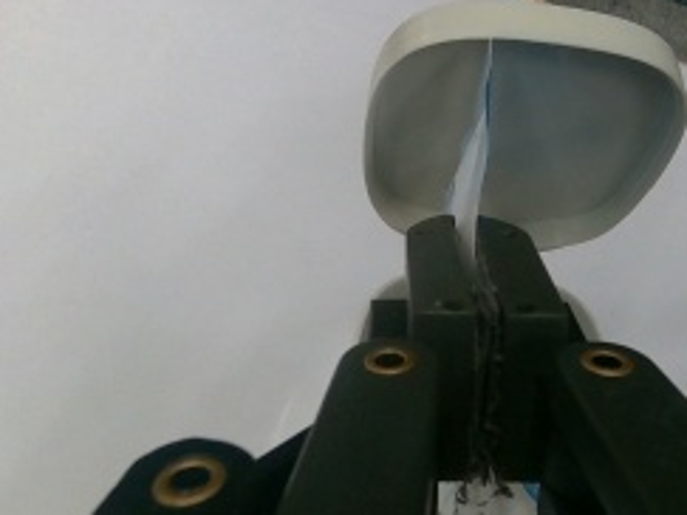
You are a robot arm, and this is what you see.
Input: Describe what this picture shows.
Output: A black gripper holds a thin white and blue item in front of an off-white rounded container on a pale surface.
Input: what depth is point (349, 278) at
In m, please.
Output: 0.295 meters.
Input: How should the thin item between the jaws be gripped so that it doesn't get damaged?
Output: Gently but firmly, without tearing it
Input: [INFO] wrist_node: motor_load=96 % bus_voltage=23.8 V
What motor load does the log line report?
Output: The log line reports a motor load of 96 %.
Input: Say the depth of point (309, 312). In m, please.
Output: 0.287 meters.
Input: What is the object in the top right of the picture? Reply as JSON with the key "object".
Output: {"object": "off-white rounded open container"}
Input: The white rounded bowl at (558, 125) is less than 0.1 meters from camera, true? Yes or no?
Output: No.
